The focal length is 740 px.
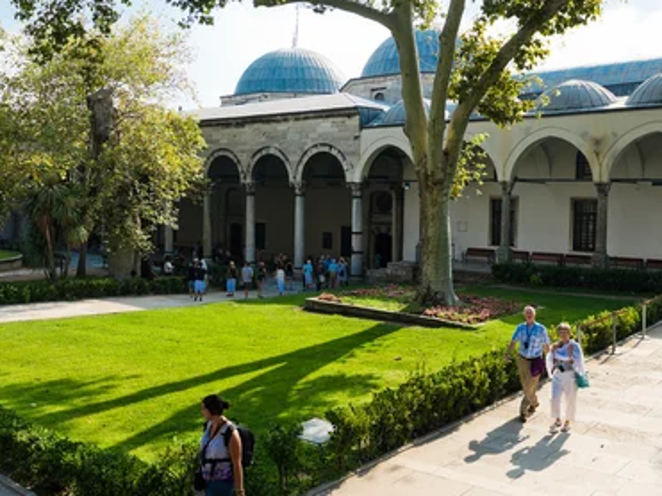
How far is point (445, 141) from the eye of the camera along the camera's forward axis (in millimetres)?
17479

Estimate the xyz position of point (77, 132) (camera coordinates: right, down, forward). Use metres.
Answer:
(-8.27, -3.76, 23.45)

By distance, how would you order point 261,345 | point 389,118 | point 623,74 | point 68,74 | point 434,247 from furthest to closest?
point 623,74 > point 389,118 > point 68,74 > point 434,247 > point 261,345

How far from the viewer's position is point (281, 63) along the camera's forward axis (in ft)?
147

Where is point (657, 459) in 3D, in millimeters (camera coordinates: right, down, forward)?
(3681, 2390, 8810)

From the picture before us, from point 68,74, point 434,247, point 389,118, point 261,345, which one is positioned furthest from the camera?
point 389,118

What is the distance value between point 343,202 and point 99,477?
30202mm

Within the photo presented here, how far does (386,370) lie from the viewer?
12780 mm

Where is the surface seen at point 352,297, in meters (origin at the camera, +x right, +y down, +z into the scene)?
(0.56, 1.32, 20.20)

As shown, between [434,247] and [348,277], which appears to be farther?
[348,277]

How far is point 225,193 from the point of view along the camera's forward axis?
39.2 m

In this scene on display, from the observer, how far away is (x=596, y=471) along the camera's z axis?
836 centimetres

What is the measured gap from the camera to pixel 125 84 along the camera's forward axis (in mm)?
24024

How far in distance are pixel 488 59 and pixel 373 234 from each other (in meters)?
18.1

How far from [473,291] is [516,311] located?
13.8 feet

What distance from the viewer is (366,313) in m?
18.4

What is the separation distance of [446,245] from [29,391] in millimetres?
10256

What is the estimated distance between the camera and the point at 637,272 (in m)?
23.7

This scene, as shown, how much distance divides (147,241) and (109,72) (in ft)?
18.7

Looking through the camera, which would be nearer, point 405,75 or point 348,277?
point 405,75

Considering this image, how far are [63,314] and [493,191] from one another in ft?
61.2

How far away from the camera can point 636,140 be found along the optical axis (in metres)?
25.7
